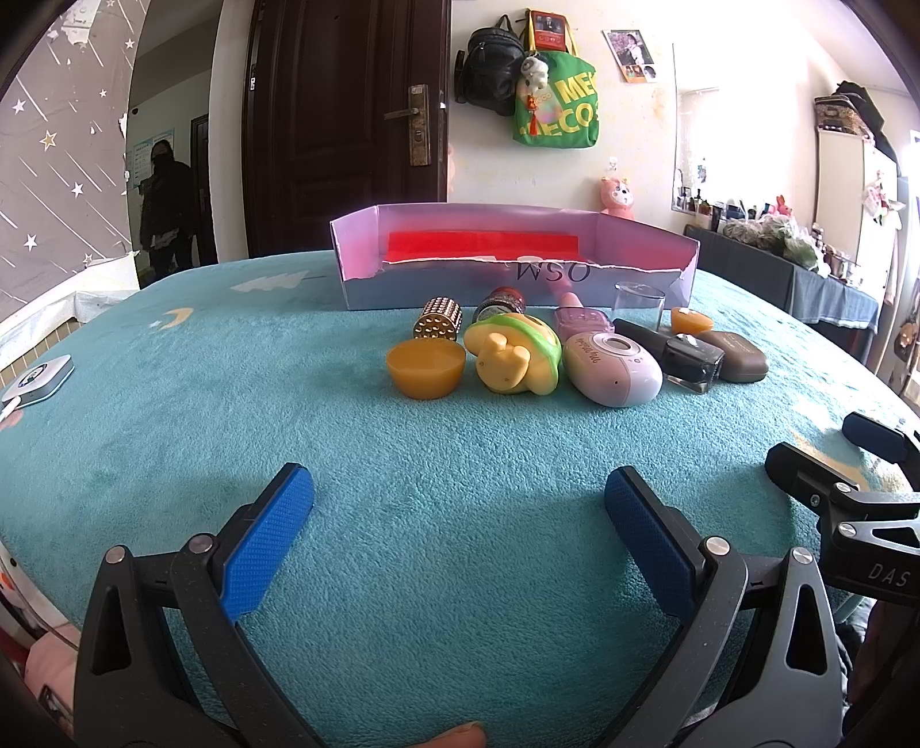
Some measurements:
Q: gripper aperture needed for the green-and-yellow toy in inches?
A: About 1.6 inches
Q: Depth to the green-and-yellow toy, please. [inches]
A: About 5.7 inches
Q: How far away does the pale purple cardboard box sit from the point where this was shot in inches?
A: About 9.7 inches
